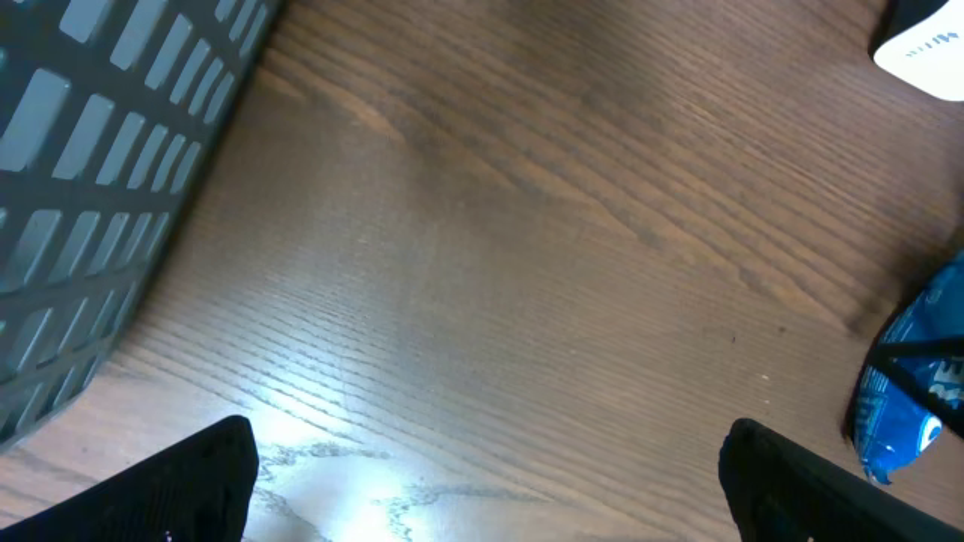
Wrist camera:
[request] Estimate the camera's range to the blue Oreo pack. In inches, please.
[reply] 13.0 inches
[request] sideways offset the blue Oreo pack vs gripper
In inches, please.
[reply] right: 11.1 inches
